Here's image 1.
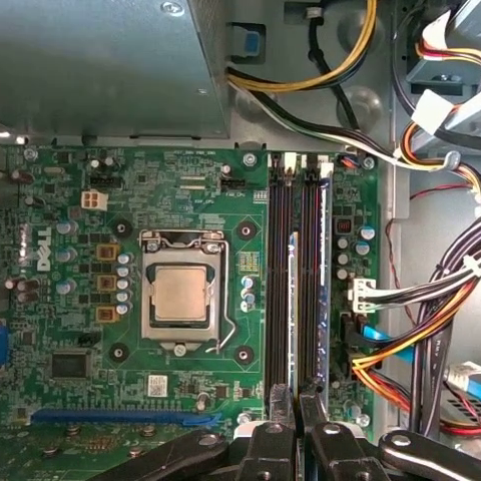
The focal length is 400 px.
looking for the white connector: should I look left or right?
left
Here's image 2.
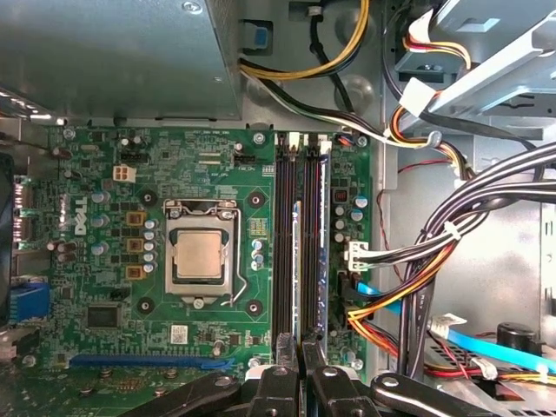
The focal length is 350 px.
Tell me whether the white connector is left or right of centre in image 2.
left
